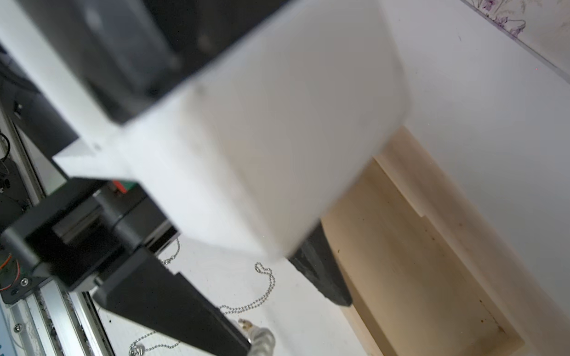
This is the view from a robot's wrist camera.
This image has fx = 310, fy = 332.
The jewelry display stand near [416, 268] has a depth from the camera of three hundred eighty-five millimetres.
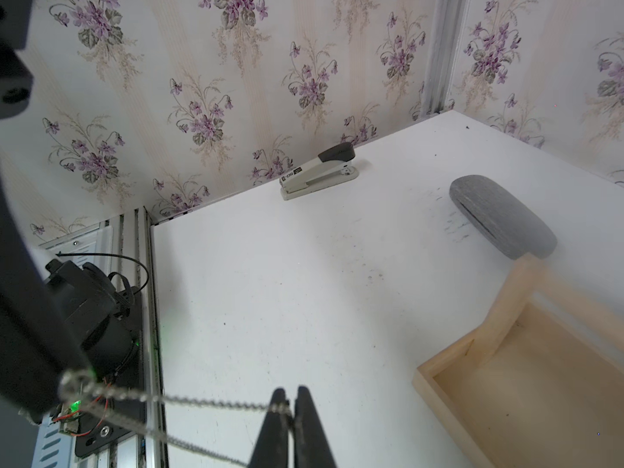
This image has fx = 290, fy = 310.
The stapler near [318, 177] has a depth from the camera of five hundred forty-eight millimetres.
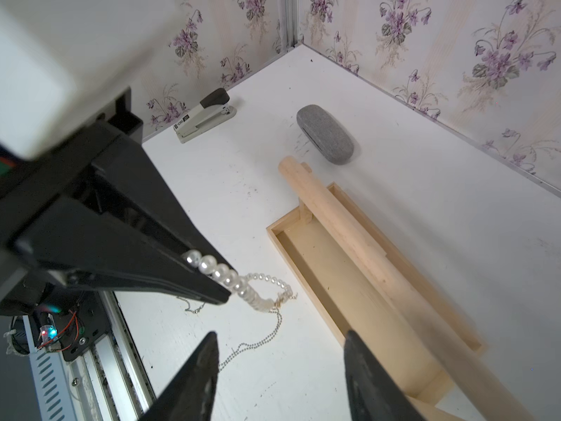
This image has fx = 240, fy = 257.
The base tray near [321, 283] has a depth from the camera of three hundred eighty-nine millimetres.
